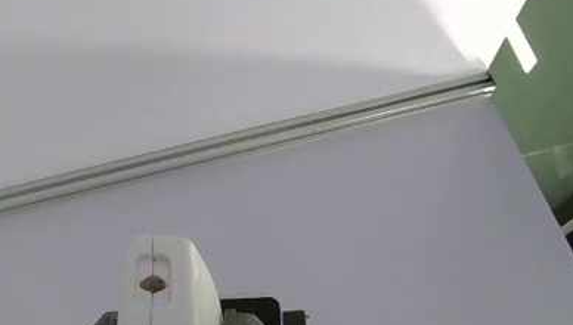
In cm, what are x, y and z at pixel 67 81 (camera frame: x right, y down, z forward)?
(-27.4, -10.1, 78.1)

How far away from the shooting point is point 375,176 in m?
1.04

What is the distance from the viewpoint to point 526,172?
1064 mm

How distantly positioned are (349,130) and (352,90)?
7.3 cm

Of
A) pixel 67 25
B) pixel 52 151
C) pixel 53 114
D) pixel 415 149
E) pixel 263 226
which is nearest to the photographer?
pixel 67 25

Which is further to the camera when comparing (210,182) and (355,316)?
(210,182)

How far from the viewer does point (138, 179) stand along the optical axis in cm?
100.4

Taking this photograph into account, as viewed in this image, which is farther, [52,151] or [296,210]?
[296,210]

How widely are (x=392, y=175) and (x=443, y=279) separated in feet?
0.60

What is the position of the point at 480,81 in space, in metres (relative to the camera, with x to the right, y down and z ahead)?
(0.311, -0.127, 1.116)

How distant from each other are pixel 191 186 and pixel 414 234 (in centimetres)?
35.2

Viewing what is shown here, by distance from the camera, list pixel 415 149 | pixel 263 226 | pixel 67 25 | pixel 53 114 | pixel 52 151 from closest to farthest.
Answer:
pixel 67 25 → pixel 53 114 → pixel 52 151 → pixel 263 226 → pixel 415 149

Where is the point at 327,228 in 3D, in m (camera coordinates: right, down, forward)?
(0.060, 0.103, 0.995)

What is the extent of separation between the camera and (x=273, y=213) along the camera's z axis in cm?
99.9

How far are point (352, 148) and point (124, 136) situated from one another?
366mm

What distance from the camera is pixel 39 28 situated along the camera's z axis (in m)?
0.69

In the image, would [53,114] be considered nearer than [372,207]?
Yes

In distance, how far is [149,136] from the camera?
0.95m

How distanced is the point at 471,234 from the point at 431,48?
28.4cm

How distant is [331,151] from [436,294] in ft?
0.91

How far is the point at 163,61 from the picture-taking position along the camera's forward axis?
81.5 cm

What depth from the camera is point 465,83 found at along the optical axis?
1.11m

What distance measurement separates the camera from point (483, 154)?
3.515 ft
